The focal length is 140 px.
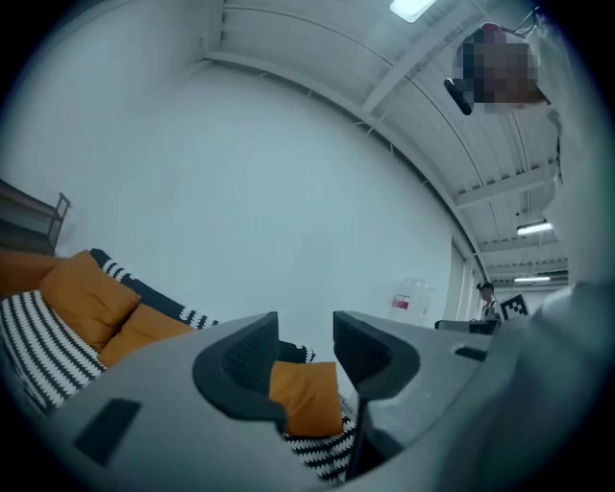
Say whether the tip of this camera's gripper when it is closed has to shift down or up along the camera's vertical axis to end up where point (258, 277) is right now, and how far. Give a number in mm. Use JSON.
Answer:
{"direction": "down", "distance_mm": 143}

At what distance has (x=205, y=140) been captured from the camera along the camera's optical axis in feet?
2.479

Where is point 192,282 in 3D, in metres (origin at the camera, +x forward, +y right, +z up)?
(0.637, -0.589, -0.215)

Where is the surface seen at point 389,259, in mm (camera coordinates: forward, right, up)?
(1091, 693, -154)

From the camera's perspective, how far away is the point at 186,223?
26.28 inches

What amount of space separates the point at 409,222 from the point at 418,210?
285 millimetres

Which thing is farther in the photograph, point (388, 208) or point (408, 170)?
point (408, 170)

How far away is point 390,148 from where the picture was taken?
4.389 ft

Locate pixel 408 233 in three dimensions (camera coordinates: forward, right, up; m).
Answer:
(1.239, 1.008, 0.070)

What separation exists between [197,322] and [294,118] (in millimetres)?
1591

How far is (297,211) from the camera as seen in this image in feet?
2.931

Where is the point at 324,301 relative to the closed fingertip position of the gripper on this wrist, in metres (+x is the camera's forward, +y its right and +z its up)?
(0.746, 0.110, -0.318)

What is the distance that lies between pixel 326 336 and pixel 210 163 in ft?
4.309

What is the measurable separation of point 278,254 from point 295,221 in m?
0.226

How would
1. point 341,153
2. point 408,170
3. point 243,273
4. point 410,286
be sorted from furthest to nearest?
point 408,170 → point 341,153 → point 410,286 → point 243,273

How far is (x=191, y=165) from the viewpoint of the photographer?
71.0 centimetres

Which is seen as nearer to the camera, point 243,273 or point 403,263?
point 243,273

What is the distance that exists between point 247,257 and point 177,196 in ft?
1.829

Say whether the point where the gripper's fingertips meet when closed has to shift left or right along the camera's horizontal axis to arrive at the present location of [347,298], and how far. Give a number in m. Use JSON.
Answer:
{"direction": "right", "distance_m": 0.273}

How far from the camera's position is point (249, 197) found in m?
0.808

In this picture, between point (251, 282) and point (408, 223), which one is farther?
point (408, 223)

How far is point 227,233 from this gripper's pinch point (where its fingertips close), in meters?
0.768

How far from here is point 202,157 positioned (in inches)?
29.08

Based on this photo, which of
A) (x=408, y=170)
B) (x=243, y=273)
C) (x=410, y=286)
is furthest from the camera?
(x=408, y=170)

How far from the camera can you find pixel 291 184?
0.912 m

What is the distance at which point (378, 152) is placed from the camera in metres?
1.303

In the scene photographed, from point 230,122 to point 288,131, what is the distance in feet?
1.498
